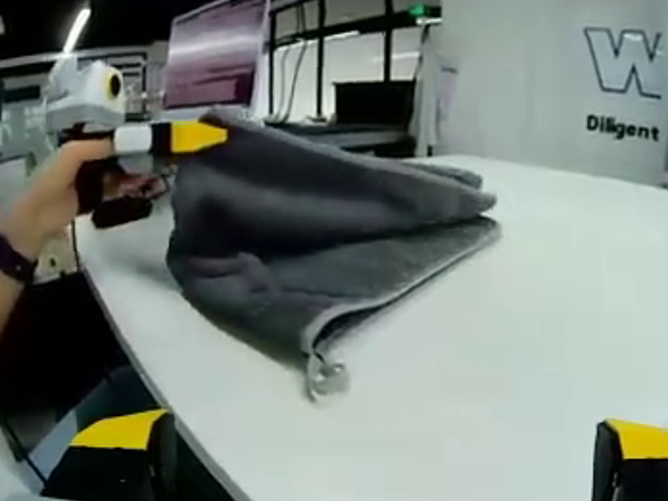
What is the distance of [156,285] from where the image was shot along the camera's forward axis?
35.2 centimetres

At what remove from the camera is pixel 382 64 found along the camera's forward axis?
406.0cm

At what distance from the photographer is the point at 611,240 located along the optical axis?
44.4 cm

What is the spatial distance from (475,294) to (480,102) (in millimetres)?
2901

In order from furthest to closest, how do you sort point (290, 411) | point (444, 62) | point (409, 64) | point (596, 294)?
point (409, 64), point (444, 62), point (596, 294), point (290, 411)

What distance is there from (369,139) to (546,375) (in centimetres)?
264.4

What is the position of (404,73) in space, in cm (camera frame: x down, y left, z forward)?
(-183.8, -70.2, 390.4)

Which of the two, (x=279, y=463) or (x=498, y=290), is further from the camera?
(x=498, y=290)

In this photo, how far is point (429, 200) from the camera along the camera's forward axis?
423mm

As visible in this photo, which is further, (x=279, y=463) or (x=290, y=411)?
(x=290, y=411)

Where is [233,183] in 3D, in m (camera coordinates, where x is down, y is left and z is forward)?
(-0.058, 0.088, 0.344)

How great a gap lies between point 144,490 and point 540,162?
3051mm

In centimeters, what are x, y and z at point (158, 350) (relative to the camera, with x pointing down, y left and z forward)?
(6.7, 12.0, 25.2)

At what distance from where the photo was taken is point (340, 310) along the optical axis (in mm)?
252

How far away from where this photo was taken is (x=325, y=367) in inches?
9.01

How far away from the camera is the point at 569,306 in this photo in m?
0.292

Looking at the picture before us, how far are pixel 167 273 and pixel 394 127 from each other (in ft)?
9.090

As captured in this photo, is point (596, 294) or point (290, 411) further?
point (596, 294)

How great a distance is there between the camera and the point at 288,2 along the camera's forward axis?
15.875ft

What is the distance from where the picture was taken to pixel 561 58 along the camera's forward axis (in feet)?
7.476

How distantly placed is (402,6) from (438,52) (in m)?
1.565

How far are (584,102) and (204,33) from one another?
8.446ft

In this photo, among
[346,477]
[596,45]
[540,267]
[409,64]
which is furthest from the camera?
[409,64]
